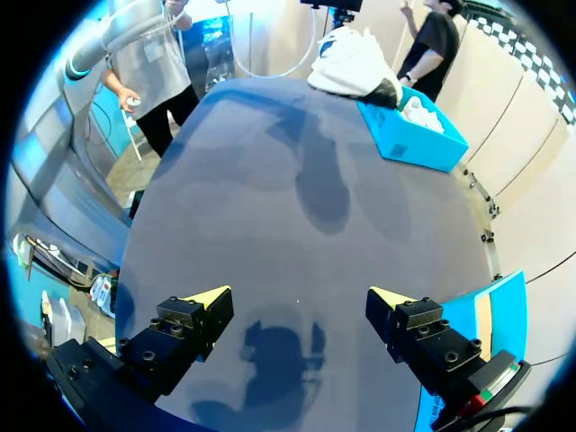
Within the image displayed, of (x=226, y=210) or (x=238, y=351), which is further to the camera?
(x=226, y=210)

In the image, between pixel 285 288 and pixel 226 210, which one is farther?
pixel 226 210

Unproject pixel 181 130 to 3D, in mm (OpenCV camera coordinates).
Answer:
(-401, -306, 489)

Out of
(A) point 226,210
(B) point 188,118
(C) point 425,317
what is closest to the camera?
(C) point 425,317

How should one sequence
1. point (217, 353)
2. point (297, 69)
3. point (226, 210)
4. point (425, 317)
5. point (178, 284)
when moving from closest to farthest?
point (425, 317) → point (217, 353) → point (178, 284) → point (226, 210) → point (297, 69)

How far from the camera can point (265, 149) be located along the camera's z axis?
456mm

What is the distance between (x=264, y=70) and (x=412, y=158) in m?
1.988

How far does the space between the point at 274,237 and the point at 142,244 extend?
11.85 inches

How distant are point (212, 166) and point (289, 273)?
0.313 m

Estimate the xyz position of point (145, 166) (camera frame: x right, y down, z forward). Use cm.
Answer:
(-159.2, -55.7, 139.5)

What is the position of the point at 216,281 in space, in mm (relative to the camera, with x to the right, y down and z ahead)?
(-148, 105, 297)

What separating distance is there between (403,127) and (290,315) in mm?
488

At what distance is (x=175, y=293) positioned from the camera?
0.272 metres

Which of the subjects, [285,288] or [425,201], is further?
[425,201]

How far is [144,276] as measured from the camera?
0.274m

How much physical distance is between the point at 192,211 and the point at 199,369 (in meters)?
0.314

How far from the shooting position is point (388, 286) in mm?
318

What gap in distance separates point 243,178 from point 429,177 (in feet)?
1.760

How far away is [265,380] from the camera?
0.733 feet

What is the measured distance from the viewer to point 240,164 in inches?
16.77

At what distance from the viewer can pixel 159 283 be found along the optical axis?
0.276 meters

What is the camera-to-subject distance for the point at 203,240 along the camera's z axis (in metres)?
0.329

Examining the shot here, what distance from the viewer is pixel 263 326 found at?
10.65 inches
